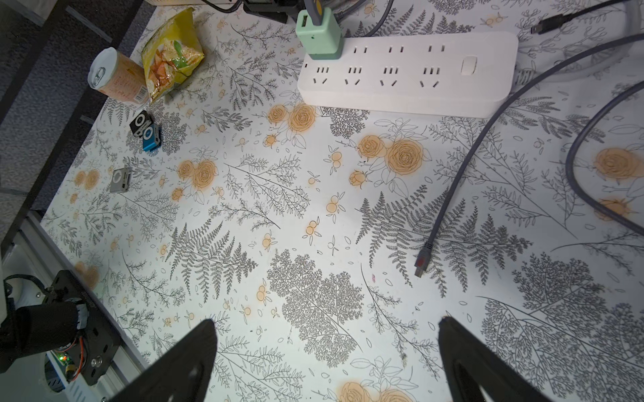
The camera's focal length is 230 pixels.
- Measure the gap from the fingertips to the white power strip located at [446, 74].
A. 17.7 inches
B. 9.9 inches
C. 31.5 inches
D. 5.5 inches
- B. 9.9 inches
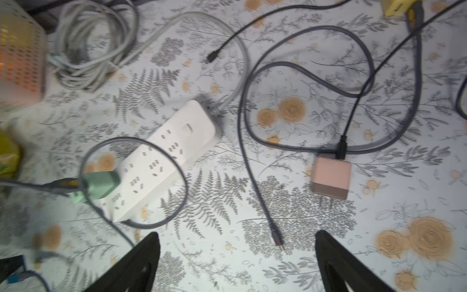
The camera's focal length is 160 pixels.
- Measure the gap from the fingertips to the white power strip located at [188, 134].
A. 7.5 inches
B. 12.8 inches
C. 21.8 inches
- A. 7.5 inches
